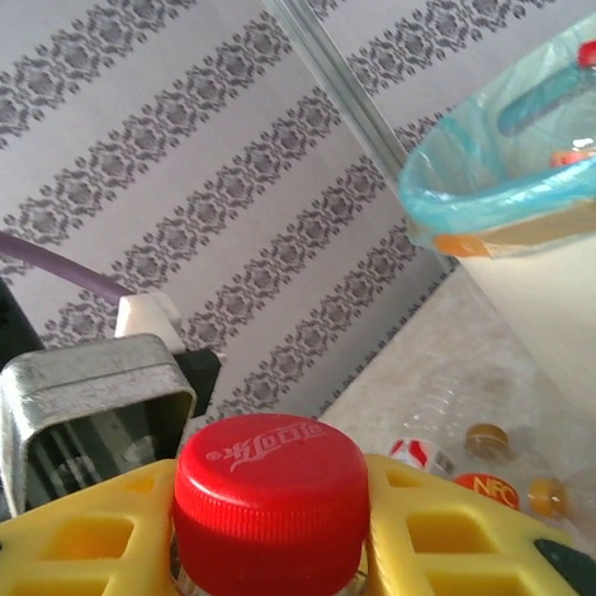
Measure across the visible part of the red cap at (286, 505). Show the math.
True span ~ 3.1 cm
Opposite edges: (174, 505), (369, 505)
Span in pixels = 369 - 174 = 195 px
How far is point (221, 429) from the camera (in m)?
0.09
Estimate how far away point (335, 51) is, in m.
0.77
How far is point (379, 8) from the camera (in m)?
0.66
